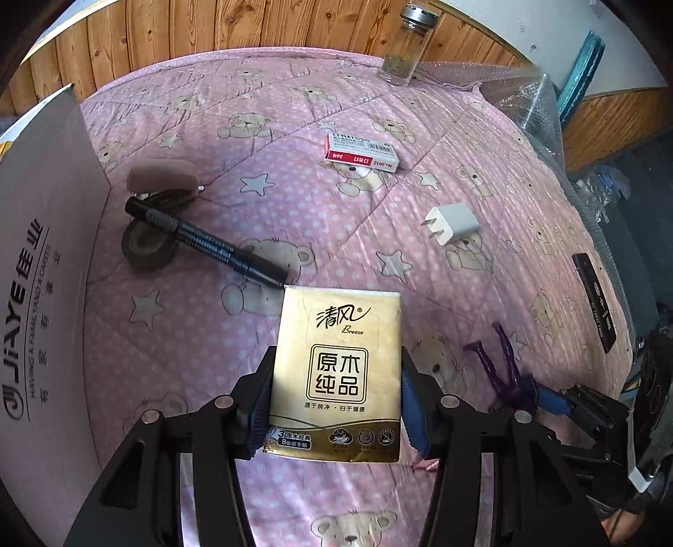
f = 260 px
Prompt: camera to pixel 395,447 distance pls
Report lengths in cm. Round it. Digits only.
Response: 8

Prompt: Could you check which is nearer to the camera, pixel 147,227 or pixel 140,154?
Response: pixel 147,227

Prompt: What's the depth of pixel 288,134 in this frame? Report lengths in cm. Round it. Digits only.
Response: 23

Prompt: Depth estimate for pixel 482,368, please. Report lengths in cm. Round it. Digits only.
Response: 17

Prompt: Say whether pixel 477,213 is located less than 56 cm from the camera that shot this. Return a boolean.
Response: True

